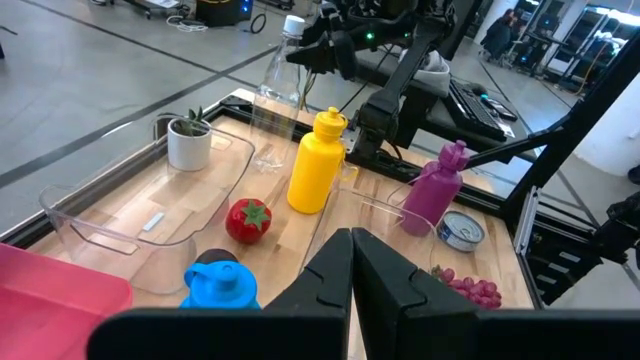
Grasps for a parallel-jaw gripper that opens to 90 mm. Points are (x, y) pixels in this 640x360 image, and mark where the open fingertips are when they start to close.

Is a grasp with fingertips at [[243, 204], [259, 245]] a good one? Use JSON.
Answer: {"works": true}

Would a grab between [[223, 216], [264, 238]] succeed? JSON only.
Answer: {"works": true}

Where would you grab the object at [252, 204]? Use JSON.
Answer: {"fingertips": [[222, 223], [272, 221]]}

